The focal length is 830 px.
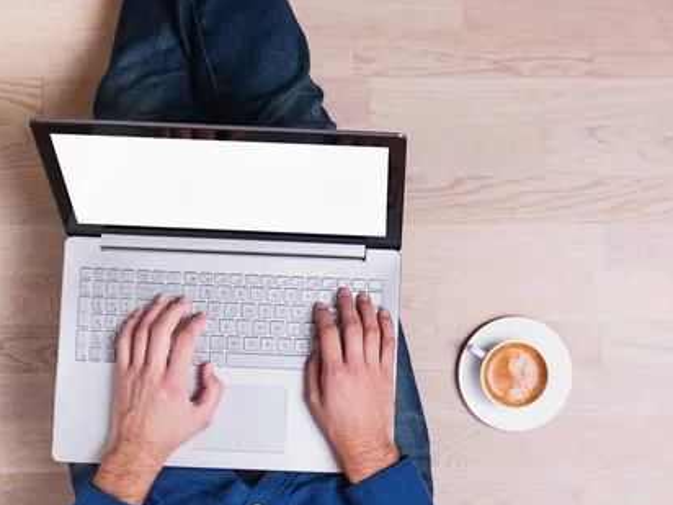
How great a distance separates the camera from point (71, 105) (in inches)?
48.5

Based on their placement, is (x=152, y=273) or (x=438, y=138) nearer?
(x=152, y=273)

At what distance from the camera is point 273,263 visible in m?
1.01

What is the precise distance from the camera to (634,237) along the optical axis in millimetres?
1222

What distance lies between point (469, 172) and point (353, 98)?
0.67 feet

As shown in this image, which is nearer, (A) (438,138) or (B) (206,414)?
(B) (206,414)

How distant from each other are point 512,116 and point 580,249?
8.7 inches

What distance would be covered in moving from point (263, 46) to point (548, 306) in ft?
1.81

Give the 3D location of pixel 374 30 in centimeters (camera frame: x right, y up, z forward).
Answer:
(6, 33, 123)

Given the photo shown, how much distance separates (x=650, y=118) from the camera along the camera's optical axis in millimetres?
1224

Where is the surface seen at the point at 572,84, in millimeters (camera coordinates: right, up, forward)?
(351, 250, 1225)

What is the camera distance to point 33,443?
1.22m

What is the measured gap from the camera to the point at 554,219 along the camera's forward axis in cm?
122

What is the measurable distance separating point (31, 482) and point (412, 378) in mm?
576

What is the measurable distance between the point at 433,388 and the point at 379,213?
0.37 m

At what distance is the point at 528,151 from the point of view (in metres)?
1.22

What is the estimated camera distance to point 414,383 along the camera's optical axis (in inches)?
45.0

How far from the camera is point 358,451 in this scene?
0.99 m

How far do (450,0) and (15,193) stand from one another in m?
0.70

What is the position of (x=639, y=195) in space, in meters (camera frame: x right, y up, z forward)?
(0.45, 0.08, 1.22)
